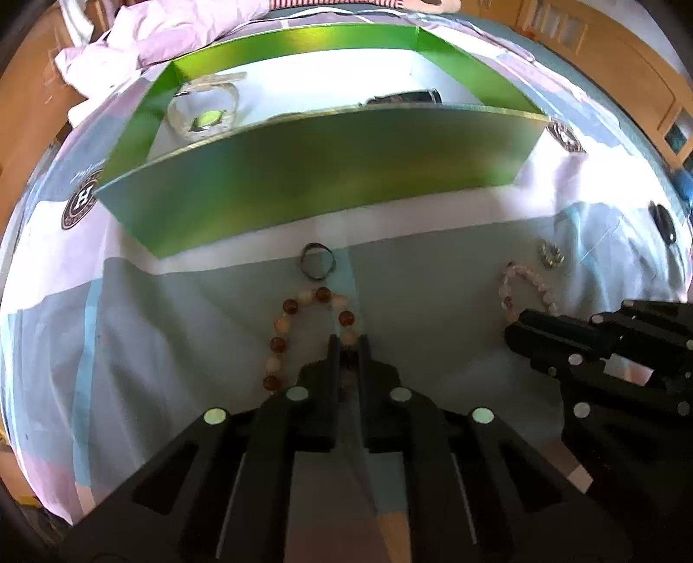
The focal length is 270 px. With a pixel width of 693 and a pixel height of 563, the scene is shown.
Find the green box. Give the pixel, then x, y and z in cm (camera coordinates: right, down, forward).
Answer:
(302, 173), at (-2.1, -5.0, 12.2)

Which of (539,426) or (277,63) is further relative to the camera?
(277,63)

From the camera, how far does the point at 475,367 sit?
0.404 feet

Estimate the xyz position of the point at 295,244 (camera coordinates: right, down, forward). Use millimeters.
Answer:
(-29, -18, 150)

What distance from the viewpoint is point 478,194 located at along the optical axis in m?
0.172

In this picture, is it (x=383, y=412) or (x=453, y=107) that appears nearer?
(x=383, y=412)

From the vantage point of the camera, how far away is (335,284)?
0.463ft

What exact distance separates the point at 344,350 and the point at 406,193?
0.336 feet

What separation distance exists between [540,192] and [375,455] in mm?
236

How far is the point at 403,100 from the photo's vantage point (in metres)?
0.192

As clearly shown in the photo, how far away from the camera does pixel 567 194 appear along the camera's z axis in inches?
7.13

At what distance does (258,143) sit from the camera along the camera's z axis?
97 millimetres

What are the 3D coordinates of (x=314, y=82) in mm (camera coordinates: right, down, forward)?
(-35, -212, 234)

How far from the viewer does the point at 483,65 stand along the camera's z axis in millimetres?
147

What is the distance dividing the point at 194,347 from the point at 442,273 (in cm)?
14.4

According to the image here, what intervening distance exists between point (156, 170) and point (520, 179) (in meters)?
0.255

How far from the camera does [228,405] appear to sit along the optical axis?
112mm

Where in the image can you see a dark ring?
(318, 259)

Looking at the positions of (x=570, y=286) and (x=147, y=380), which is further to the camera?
(x=570, y=286)
